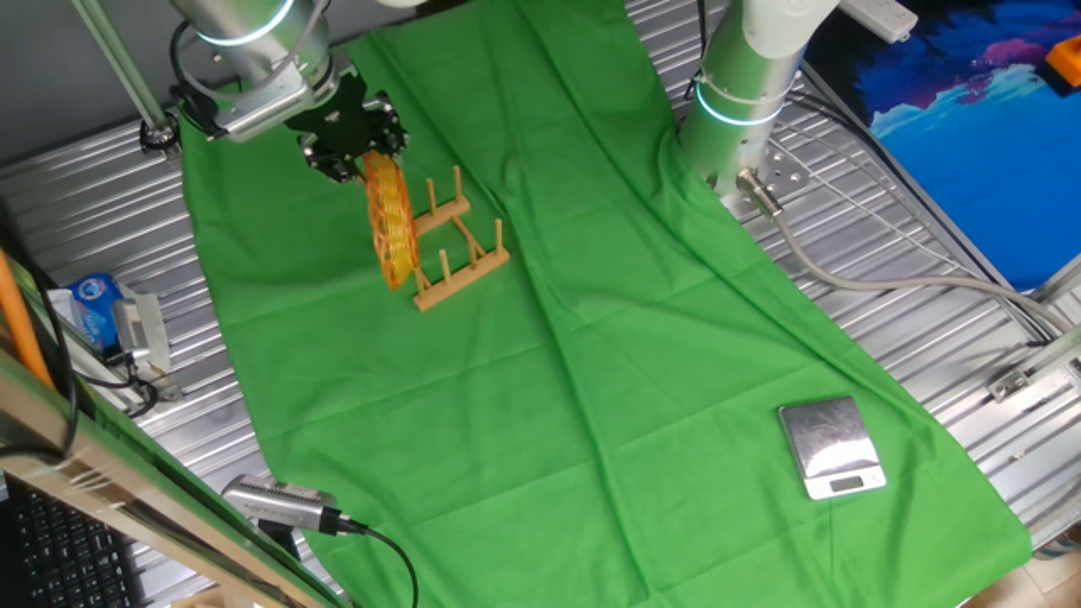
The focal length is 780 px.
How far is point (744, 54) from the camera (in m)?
0.979
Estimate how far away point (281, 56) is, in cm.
68.5
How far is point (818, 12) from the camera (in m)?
0.913
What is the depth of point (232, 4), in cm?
61.6
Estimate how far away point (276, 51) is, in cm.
67.8
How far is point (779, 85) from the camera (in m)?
1.026
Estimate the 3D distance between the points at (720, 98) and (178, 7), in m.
0.690
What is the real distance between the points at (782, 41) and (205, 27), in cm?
65.6
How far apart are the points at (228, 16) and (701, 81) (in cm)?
66.0
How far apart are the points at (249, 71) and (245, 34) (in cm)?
5.3
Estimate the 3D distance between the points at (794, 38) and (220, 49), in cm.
65.5
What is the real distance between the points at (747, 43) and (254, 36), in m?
0.590
